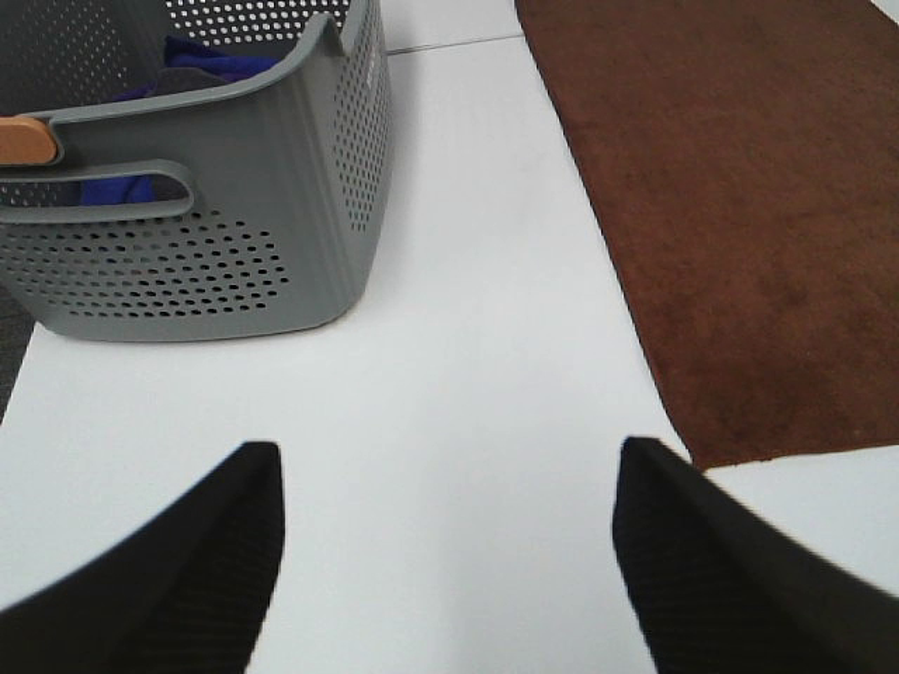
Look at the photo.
the basket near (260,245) distance along gripper axis	0.285 metres
L/R of the basket w.r.t. gripper	left
